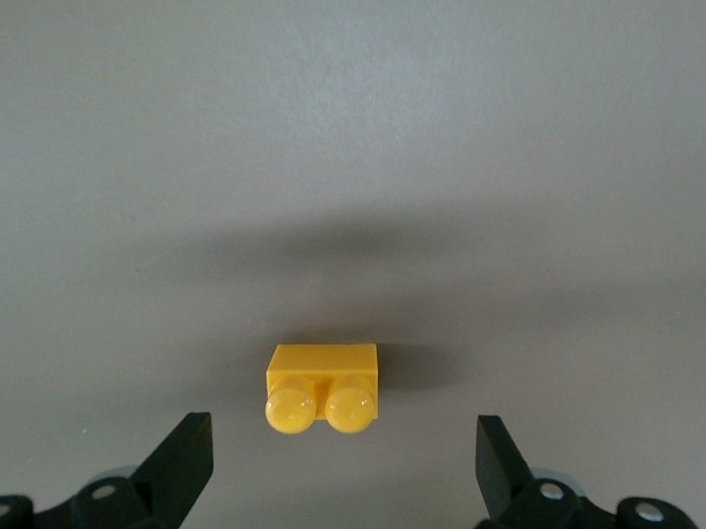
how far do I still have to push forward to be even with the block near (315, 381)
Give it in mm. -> 91
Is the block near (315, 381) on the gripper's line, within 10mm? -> no
